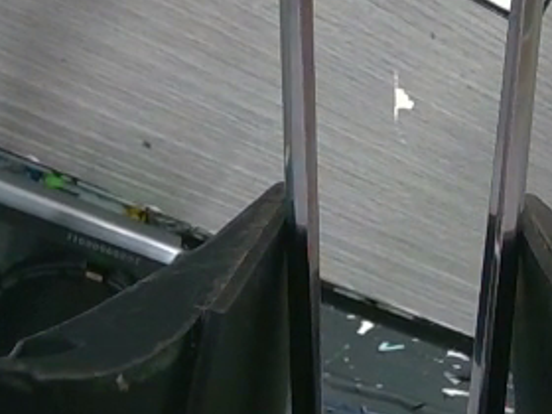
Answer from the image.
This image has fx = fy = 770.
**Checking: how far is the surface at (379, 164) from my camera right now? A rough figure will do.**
13 inches

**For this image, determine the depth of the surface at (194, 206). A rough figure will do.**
14 inches

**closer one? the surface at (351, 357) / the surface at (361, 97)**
the surface at (361, 97)

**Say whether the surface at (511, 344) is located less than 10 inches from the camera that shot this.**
yes

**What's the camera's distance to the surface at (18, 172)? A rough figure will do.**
13 inches

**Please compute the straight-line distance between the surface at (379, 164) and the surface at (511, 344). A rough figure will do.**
9 inches

